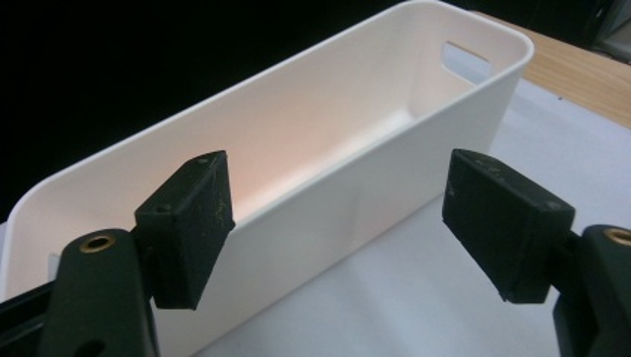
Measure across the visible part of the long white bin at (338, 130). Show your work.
Real size ≈ 12.5 cm
Edge pixels: (226, 90), (317, 273)
Size in the image = √((317 - 226)² + (273 - 90)²) = 204 px
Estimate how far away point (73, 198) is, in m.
0.19
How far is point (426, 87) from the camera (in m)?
0.26
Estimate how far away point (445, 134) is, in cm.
17.0
